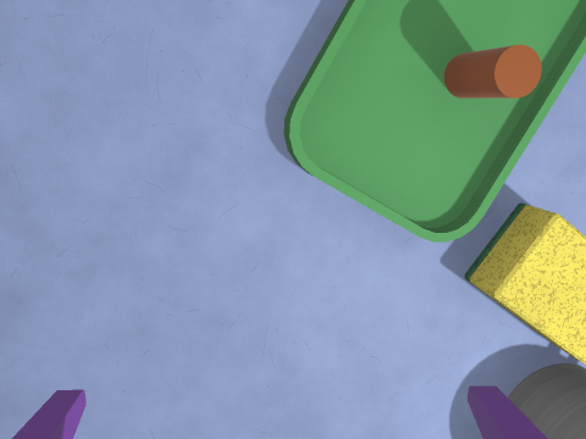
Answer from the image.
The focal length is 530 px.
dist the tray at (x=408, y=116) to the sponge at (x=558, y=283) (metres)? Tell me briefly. Around 0.14 m, point to point.
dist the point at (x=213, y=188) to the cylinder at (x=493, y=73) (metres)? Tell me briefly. Around 0.16 m, point to point.
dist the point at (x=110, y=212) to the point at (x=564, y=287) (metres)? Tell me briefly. Around 0.28 m, point to point.
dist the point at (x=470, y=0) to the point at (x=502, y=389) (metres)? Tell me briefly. Around 0.27 m, point to point.
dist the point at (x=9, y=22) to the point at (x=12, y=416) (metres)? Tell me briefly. Around 0.23 m, point to point.
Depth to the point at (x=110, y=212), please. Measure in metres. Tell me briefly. Its depth is about 0.30 m.
